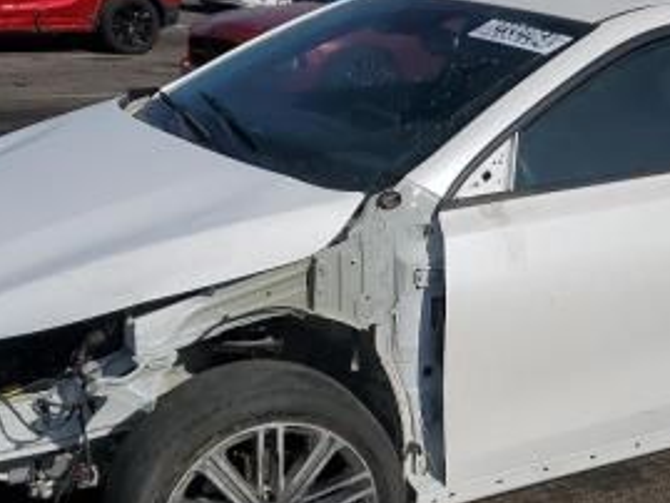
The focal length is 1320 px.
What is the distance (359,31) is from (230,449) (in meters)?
1.78

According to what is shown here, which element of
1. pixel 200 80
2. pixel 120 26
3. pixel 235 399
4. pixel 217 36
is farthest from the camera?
pixel 120 26

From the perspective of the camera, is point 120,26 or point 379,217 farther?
point 120,26

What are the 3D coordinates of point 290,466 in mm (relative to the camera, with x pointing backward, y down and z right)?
(-3350, 547, -113)

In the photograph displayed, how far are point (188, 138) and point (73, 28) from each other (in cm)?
1317

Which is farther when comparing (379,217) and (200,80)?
(200,80)

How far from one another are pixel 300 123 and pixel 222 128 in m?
0.25

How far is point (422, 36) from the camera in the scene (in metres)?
4.29

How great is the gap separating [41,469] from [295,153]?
1.16m

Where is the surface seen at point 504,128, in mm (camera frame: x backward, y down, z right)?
(-3585, -333, 459)

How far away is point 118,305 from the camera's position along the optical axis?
320 centimetres

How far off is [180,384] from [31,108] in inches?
373

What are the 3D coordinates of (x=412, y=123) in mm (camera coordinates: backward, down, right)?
(-3788, -363, 222)

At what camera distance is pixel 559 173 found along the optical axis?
12.0ft

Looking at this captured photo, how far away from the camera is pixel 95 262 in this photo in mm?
3270

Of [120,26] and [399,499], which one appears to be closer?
[399,499]

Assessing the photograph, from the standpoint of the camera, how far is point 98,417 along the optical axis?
10.7 feet

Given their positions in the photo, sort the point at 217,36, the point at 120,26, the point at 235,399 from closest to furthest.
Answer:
the point at 235,399, the point at 217,36, the point at 120,26

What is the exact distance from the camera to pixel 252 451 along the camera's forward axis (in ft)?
10.8

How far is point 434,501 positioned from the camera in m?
3.57

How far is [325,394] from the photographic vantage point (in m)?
3.29

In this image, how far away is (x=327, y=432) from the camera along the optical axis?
10.8ft

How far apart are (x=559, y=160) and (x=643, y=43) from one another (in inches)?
19.9
